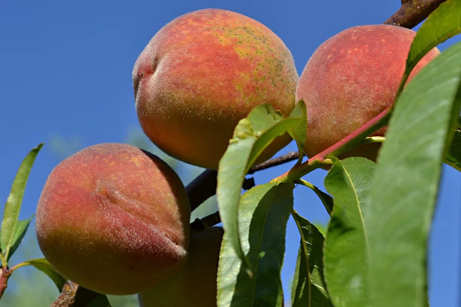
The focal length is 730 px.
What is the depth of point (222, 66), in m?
0.35
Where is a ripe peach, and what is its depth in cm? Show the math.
Pixel: (210, 83)
Opposite edges: (141, 125), (281, 40)
Span in the image = √((281 - 141)² + (125 - 40)²) = 164 px
Physical span ≈ 8.0 cm
Distance from the camera = focal length × physical span / span in the image = 730 × 8.0 / 164 = 35.6 cm
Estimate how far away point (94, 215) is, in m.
0.34
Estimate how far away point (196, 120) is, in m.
0.35
